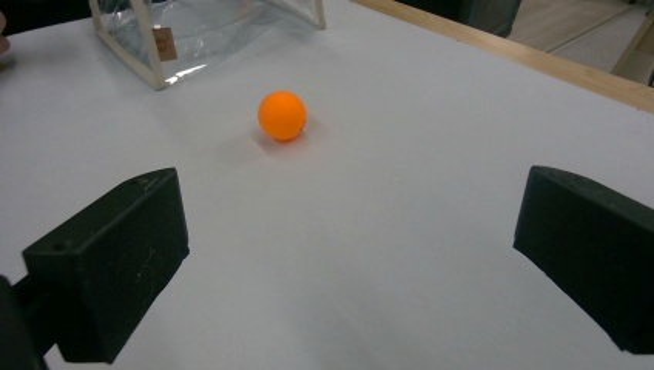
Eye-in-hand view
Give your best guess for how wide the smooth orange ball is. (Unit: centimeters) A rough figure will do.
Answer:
about 4 centimeters
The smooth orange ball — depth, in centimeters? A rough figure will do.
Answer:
about 26 centimeters
